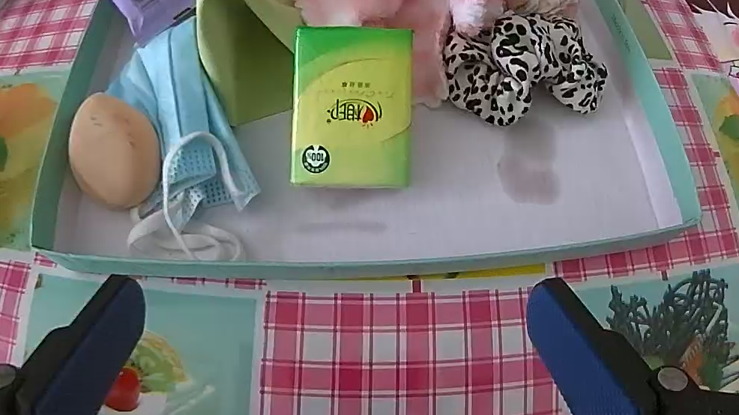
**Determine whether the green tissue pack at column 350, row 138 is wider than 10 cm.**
no

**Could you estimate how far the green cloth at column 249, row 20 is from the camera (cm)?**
18.9 cm

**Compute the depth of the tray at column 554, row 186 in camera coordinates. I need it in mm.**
194 mm

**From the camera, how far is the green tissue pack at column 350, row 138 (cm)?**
17.5 cm

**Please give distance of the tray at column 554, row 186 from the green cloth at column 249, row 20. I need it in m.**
0.155 m

